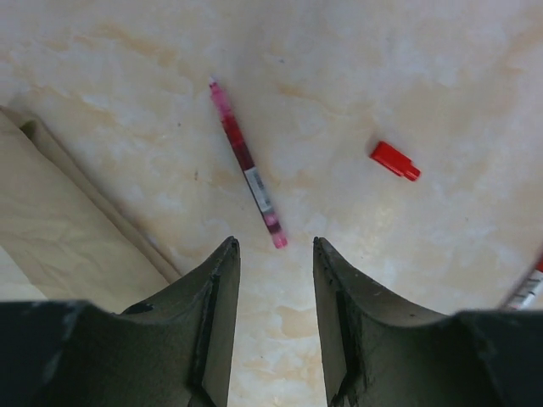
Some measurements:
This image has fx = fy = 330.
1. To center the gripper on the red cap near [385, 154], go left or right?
right
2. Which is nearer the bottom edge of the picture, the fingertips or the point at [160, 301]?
the point at [160, 301]
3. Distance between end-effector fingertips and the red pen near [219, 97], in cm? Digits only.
10.9
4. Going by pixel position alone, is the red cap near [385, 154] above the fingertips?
yes
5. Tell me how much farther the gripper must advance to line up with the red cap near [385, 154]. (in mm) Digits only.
80
